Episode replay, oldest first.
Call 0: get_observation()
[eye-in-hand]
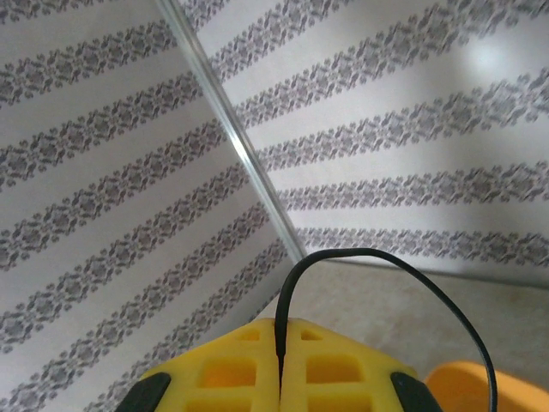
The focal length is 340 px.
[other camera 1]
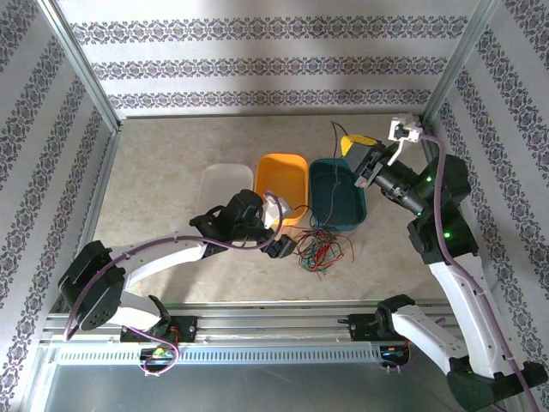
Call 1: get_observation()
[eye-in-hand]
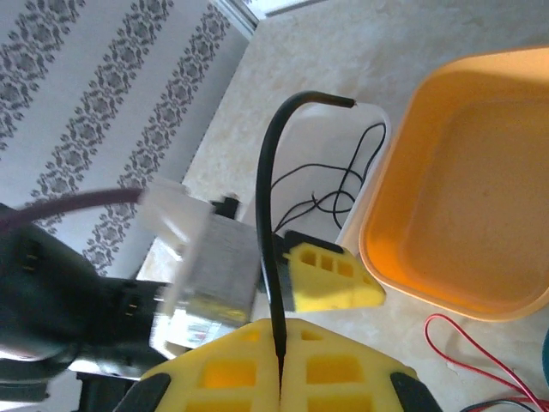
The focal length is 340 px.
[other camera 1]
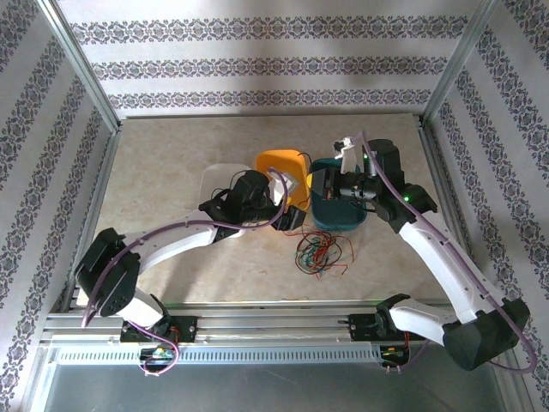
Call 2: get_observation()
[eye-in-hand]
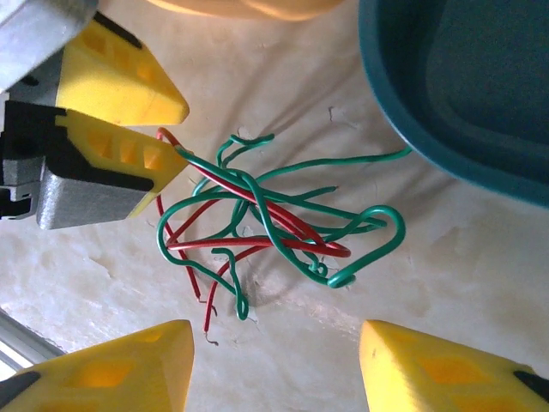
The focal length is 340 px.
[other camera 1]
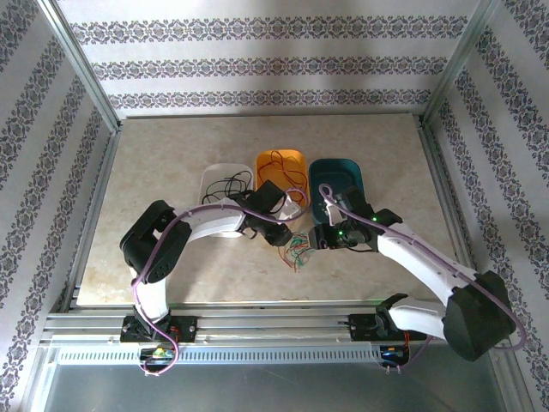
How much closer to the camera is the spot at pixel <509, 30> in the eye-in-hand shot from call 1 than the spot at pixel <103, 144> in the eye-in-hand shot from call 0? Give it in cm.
36.6cm
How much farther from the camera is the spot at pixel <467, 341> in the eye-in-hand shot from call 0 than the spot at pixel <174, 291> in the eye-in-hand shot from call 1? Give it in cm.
44.3cm
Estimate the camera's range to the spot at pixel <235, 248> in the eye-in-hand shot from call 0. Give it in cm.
approx. 95.9cm
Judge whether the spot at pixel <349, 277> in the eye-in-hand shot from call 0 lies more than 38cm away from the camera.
yes
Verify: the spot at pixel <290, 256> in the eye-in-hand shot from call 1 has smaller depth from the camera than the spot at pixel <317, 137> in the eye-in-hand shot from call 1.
yes
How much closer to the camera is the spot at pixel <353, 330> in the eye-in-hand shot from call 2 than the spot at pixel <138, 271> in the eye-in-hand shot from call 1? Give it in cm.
63.3cm
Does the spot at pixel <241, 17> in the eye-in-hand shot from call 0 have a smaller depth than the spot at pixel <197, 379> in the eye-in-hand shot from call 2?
no
